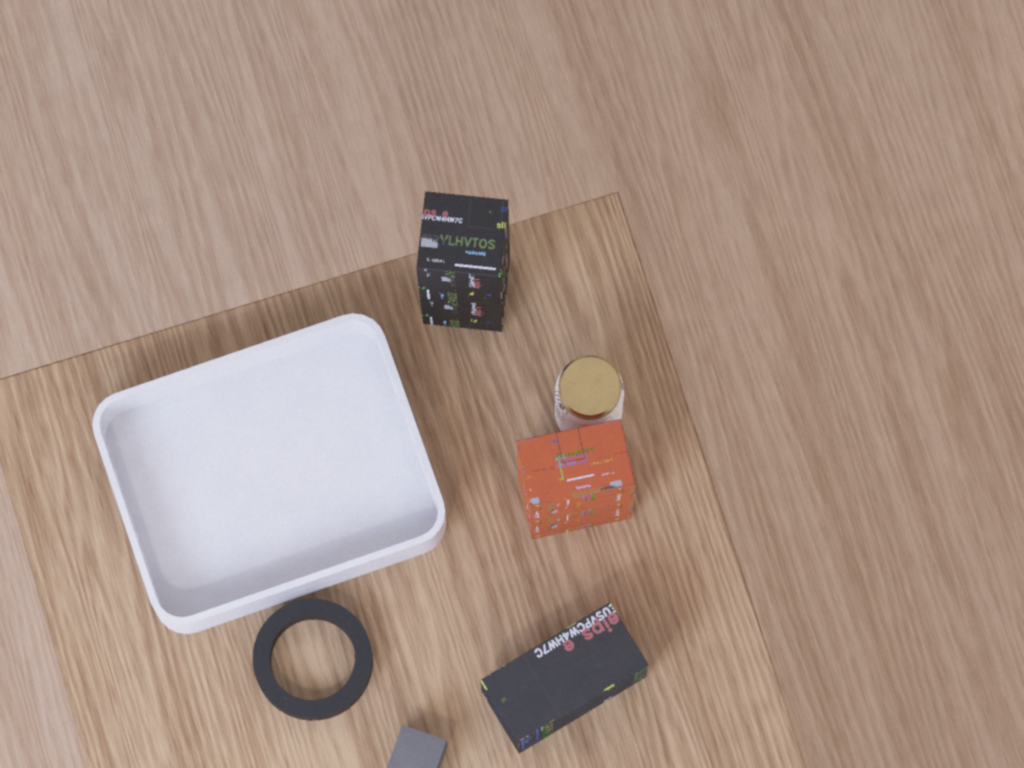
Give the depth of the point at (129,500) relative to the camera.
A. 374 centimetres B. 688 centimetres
A

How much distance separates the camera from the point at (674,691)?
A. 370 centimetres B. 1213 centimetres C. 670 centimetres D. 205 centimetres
A

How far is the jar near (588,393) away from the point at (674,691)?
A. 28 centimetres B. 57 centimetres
A

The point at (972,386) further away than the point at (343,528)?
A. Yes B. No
A

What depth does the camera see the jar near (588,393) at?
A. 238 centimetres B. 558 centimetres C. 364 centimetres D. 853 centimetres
C

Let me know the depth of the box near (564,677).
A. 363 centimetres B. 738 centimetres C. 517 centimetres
A

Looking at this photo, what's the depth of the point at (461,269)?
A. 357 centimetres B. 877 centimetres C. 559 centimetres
A

